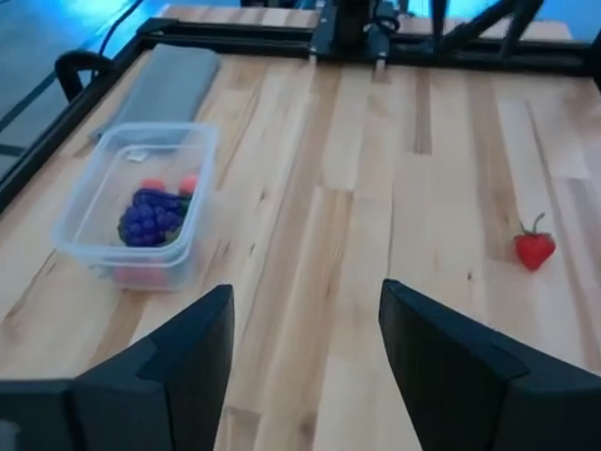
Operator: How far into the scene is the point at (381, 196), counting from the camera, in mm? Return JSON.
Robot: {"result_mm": 475}
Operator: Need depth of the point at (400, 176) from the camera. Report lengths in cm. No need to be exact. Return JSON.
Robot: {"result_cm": 50}
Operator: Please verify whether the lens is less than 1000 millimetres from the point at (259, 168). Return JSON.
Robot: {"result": true}
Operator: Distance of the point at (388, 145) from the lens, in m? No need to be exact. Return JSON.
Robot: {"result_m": 0.53}
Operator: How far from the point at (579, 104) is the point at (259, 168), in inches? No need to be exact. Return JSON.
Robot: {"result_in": 18}
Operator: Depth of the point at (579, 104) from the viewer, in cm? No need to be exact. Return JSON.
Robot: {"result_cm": 59}
